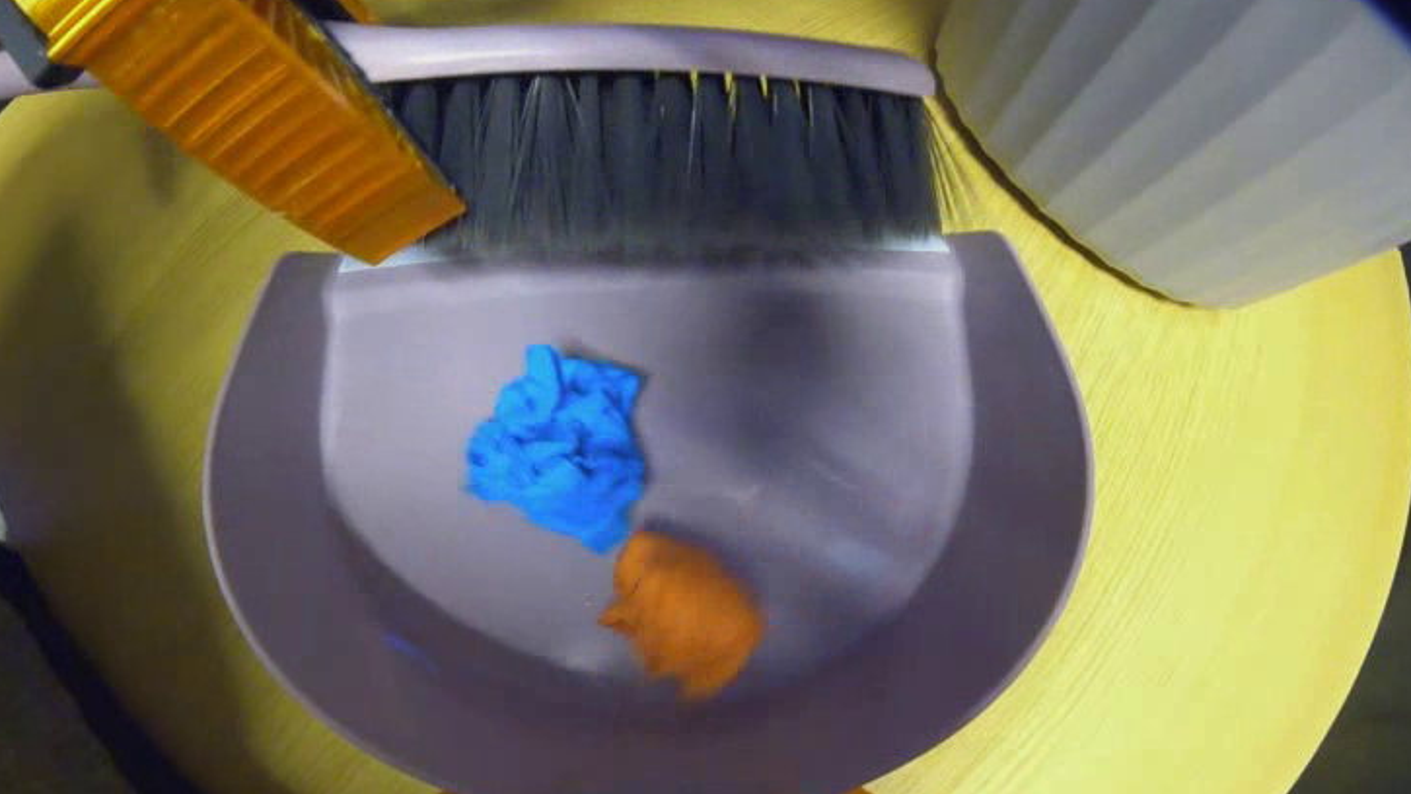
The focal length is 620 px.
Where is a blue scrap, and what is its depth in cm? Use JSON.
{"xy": [536, 479], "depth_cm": 15.2}
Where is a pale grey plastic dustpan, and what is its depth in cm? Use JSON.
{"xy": [855, 407], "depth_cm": 16.0}
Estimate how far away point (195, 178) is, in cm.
21.6
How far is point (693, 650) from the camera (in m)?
0.145
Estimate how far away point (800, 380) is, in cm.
16.2
